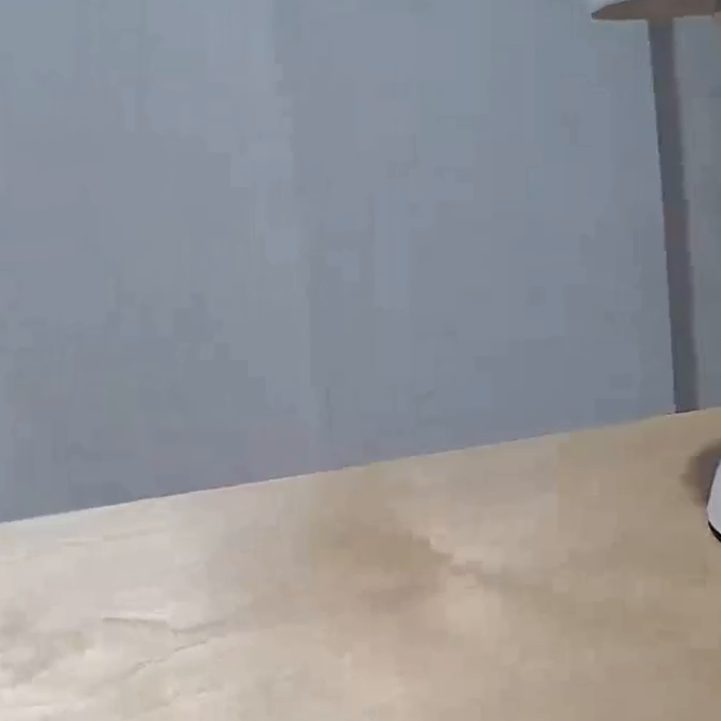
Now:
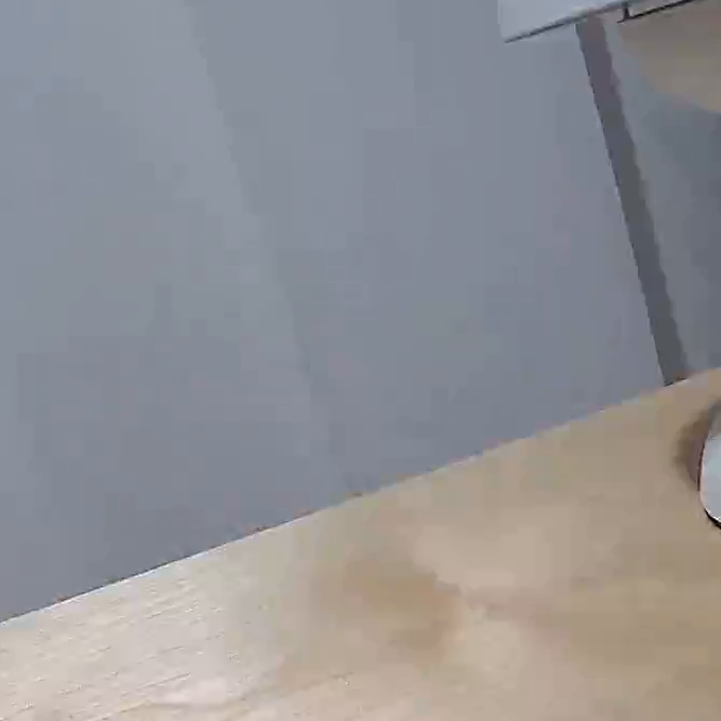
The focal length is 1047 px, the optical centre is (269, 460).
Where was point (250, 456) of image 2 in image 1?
[253, 436]
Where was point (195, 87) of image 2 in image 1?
[264, 60]
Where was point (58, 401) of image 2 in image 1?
[74, 347]
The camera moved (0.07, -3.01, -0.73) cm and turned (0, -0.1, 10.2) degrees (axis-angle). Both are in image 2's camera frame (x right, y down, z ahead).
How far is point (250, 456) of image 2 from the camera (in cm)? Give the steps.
Match in image 1: (253, 436)
Lens distortion: small
With the camera's turn undone = (253, 436) rotated by (0, 0.1, -10.2) degrees = (251, 439)
Disparity in y = 439 - 456 = -17 px
Pixels from centre = 439 - 460 = -21 px
Depth = (focal length * move down - pixels from centre * move ahead) / disparity = (1047 * (-3.01) - (-21) * (-0.73)) / (-17) = (-3151.47 - 15.33) / (-17) = -3166.8 / (-17) = 186.3 cm
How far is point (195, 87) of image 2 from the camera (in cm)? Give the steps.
Match in image 1: (264, 60)
Lens distortion: small
With the camera's turn undone = (264, 60) rotated by (0, 0.1, -10.2) degrees = (195, 67)
Disparity in y = 67 - 87 = -20 px
Pixels from centre = 67 - 460 = -393 px
Depth = (focal length * move down - pixels from centre * move ahead) / disparity = (1047 * (-3.01) - (-393) * (-0.73)) / (-20) = (-3151.47 - 286.89) / (-20) = -3438.36 / (-20) = 171.9 cm
